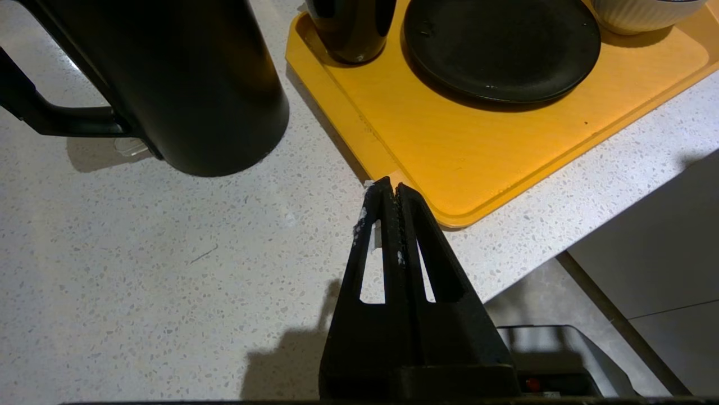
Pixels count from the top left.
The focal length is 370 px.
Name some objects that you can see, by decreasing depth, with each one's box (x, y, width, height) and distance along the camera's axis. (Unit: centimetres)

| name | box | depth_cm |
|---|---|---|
| black plate | [403, 0, 198, 103] | 39.8 |
| black cup | [306, 0, 90, 64] | 36.0 |
| yellow tray | [286, 0, 433, 227] | 35.0 |
| black pitcher | [0, 0, 289, 176] | 26.6 |

